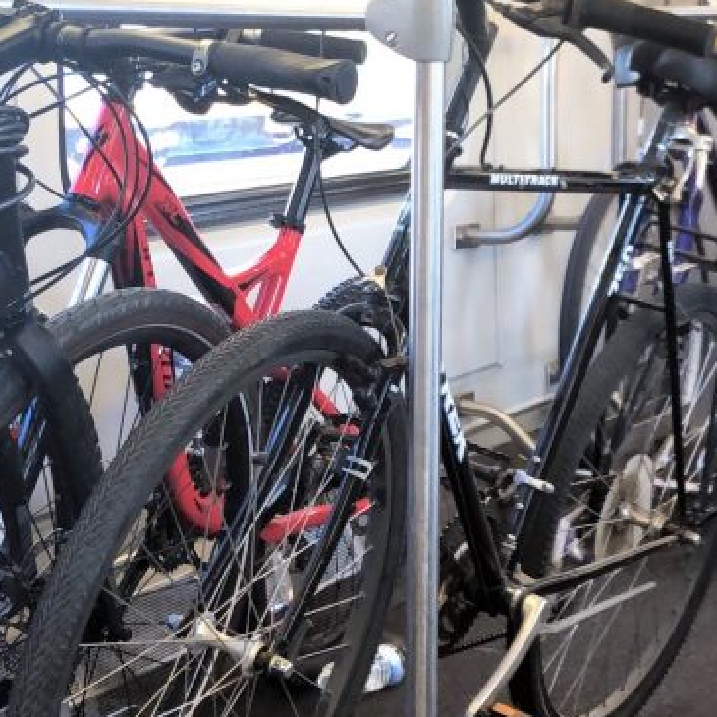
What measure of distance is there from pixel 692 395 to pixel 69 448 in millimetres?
1371

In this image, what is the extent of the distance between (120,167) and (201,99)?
0.74 meters

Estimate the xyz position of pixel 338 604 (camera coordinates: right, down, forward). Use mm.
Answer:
(-30, 373, 2257)

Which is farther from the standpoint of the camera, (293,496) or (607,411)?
(607,411)

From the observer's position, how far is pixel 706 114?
15.0 feet

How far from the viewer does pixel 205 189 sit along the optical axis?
12.0 feet

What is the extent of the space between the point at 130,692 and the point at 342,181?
2141 millimetres

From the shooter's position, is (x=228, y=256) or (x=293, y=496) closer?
(x=293, y=496)

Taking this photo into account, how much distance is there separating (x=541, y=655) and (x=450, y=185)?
2.78ft

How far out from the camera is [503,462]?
2673 millimetres

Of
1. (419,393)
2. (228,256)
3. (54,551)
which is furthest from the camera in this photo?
(228,256)

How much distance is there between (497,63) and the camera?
4.35 metres

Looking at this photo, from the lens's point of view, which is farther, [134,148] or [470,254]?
[470,254]

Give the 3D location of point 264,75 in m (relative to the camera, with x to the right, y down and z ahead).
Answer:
(-0.11, -0.33, 1.74)

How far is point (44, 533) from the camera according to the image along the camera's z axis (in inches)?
81.6

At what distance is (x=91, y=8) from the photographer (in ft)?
7.22

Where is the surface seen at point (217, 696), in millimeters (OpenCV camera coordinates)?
(-203, 485, 2123)

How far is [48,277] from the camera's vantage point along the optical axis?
2019 millimetres

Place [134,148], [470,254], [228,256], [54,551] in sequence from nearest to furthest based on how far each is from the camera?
[54,551], [134,148], [228,256], [470,254]

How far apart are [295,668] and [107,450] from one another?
1050mm

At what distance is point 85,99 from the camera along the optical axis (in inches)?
121

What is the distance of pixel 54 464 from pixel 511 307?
8.83ft

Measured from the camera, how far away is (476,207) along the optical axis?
4.32 m
